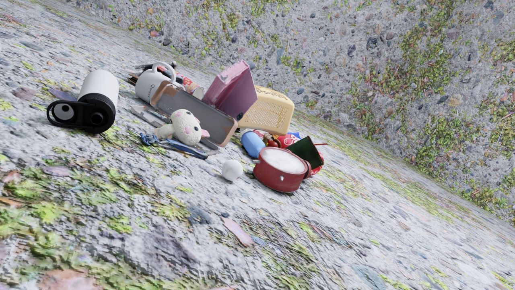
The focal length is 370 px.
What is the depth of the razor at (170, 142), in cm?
71.9
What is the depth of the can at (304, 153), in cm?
105.6
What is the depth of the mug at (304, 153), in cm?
95.9
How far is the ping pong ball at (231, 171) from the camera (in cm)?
69.8
